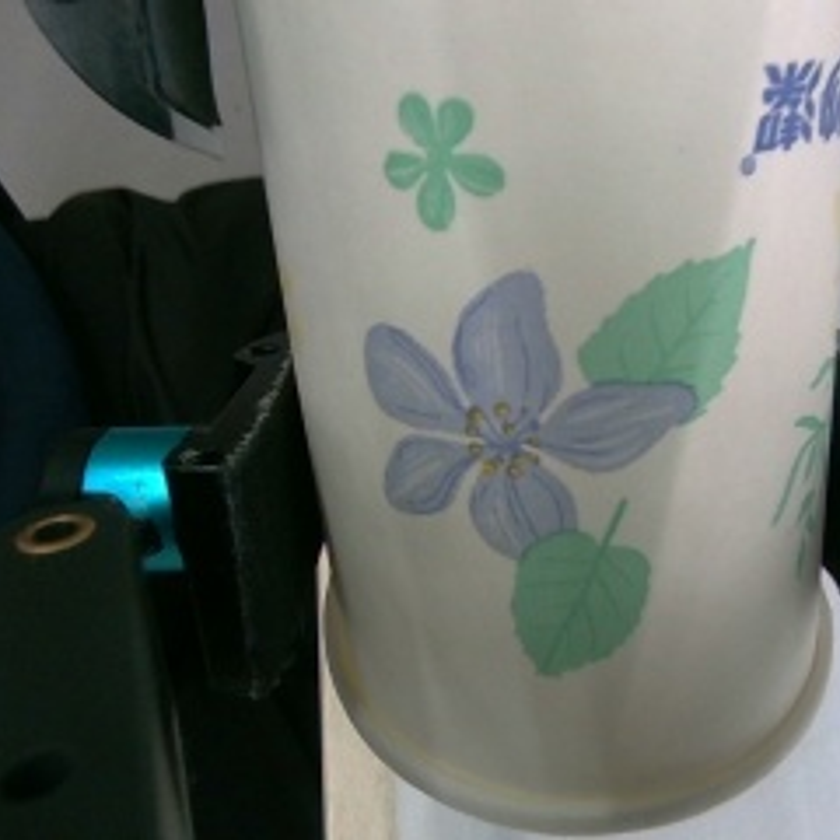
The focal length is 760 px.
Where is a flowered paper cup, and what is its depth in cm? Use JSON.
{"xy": [554, 166], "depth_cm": 6.3}
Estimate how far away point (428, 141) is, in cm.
6.4
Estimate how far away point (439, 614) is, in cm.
8.3
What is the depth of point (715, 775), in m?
0.089
